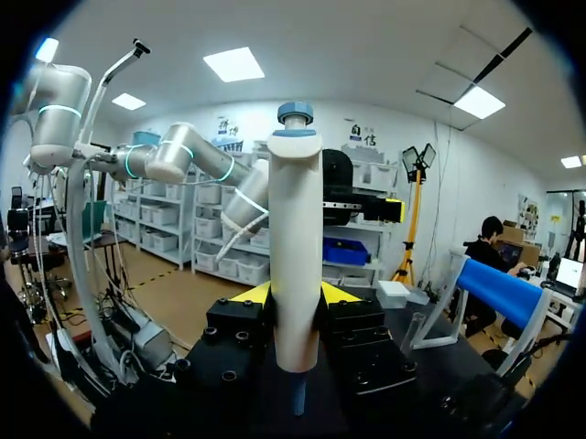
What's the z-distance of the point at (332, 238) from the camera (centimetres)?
Roughly 245.8 centimetres

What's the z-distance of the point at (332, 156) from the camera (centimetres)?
Roughly 26.9 centimetres

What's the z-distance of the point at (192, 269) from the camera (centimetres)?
Roughly 224.7 centimetres

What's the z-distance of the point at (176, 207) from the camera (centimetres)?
Roughly 268.5 centimetres

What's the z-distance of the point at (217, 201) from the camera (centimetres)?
Roughly 216.5 centimetres

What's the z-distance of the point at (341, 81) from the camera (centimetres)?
Roughly 193.5 centimetres

